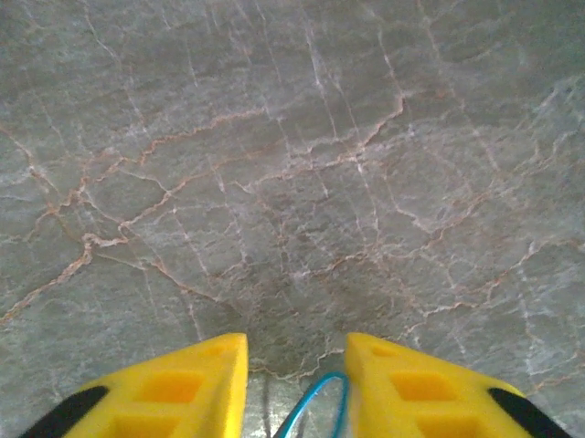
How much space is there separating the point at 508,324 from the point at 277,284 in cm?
7.0

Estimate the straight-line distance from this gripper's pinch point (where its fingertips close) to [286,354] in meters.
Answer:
0.02

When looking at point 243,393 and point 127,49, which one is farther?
point 127,49

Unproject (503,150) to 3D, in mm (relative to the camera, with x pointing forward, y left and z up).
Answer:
(105, -62, 20)

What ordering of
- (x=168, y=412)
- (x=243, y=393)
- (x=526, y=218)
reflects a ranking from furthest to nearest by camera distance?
(x=526, y=218) → (x=243, y=393) → (x=168, y=412)

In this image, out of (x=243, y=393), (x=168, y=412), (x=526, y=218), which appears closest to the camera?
(x=168, y=412)

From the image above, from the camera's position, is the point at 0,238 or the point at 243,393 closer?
the point at 243,393

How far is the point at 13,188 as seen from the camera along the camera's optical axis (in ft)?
0.37

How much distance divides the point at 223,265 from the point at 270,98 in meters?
0.05

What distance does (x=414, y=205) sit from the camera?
107 millimetres

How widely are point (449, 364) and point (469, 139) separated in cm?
6.6

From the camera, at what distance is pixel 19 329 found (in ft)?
0.37

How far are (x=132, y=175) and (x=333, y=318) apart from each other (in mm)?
76

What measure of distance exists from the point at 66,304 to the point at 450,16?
0.15 metres

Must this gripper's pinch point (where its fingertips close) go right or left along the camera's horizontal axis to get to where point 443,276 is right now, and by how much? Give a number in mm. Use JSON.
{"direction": "right", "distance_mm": 44}

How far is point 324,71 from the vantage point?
0.11m

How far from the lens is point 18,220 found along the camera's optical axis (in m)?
0.11

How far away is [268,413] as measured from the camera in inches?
4.31

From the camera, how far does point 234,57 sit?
0.11 metres

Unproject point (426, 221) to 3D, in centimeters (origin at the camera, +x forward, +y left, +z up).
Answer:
(10.7, -3.9, -0.2)

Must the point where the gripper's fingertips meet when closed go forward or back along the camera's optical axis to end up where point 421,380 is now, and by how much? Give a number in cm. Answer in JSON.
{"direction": "back", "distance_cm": 2.2}

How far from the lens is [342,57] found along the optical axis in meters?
0.11

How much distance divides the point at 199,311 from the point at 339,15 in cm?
10.0

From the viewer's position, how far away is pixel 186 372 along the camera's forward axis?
0.07 meters

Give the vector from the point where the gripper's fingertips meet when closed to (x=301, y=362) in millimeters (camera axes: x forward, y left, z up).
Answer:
(16, -1, -10)

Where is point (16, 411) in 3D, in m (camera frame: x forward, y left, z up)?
(0.113, 0.089, -0.062)
